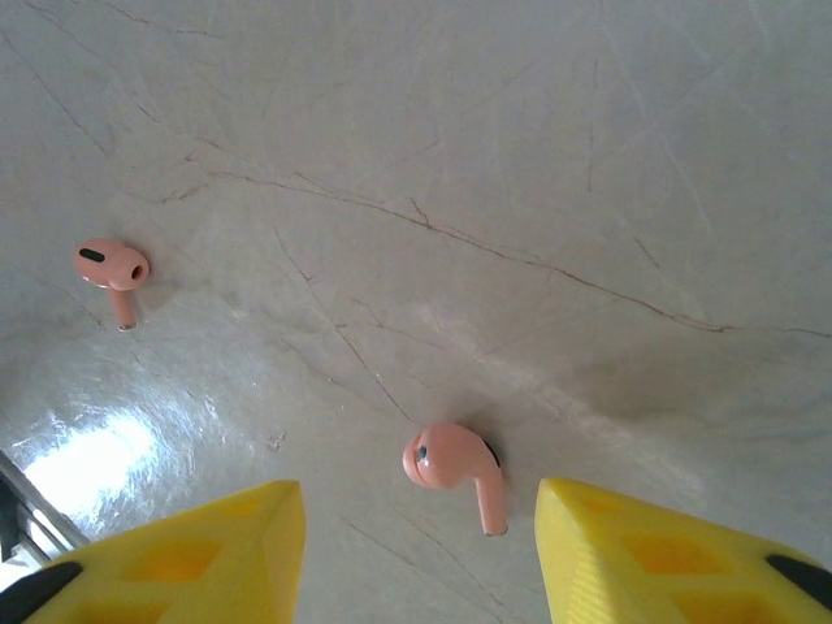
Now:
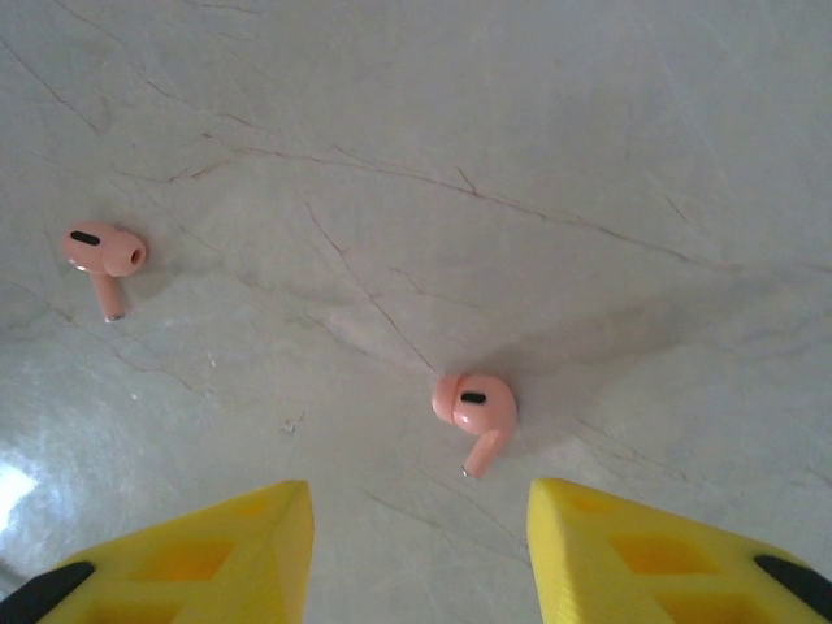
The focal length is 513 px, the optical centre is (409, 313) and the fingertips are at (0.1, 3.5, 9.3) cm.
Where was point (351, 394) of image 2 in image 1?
[324, 420]
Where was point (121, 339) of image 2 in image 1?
[138, 346]
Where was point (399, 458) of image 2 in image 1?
[371, 489]
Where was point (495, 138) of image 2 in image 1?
[446, 166]
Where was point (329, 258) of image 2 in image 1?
[297, 284]
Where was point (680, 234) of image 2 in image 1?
[654, 284]
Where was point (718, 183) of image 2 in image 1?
[698, 226]
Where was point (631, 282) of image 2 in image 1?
[598, 335]
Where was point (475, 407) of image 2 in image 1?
[430, 453]
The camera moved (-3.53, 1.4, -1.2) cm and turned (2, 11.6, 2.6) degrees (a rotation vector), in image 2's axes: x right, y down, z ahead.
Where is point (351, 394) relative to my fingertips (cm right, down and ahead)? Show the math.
Match in image 1: (324, 420)
Lens distortion: small
Without the rotation = (324, 420) rotated by (-2, -11.6, -2.6) degrees = (217, 452)
Shift in x = 217 - 351 = -134 px
Pixels from centre = 217 - 409 = -192 px
Depth = (focal length · move right - pixels from centre · move ahead) / shift = (513 · (-3.53) - (-192) · (-1.2)) / (-134) = (-1810.89 - 230.4) / (-134) = -2041.29 / (-134) = 15.2 cm
Right of the camera = (x - centre x) · depth / focal length = (351 - 409) · 15.2 / 513 = -1.7 cm
Down from the camera = (y - centre y) · depth / focal length = (394 - 313) · 15.2 / 513 = 2.4 cm
Offset = (right, down, depth) - fingertips = (-1.7, 2.4, 15.2) - (0.1, 3.5, 9.3) = (-1.8, -1.1, 5.9) cm
Between the fingers? no
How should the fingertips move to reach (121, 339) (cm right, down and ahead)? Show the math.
Match in image 1: (138, 346)
Lens distortion: small
Without the rotation = (138, 346) rotated by (-2, -11.6, -2.6) degrees = (-12, 387)
Shift in x = -12 - 121 = -133 px
Pixels from centre = -12 - 409 = -421 px
Depth = (focal length · move right - pixels from centre · move ahead) / shift = (513 · (-3.53) - (-421) · (-1.2)) / (-133) = (-1810.89 - 505.2) / (-133) = -2316.09 / (-133) = 17.4 cm
Right of the camera = (x - centre x) · depth / focal length = (121 - 409) · 17.4 / 513 = -9.8 cm
Down from the camera = (y - centre y) · depth / focal length = (339 - 313) · 17.4 / 513 = 0.9 cm
Offset = (right, down, depth) - fingertips = (-9.8, 0.9, 17.4) - (0.1, 3.5, 9.3) = (-9.9, -2.6, 8.1) cm
Between the fingers? no
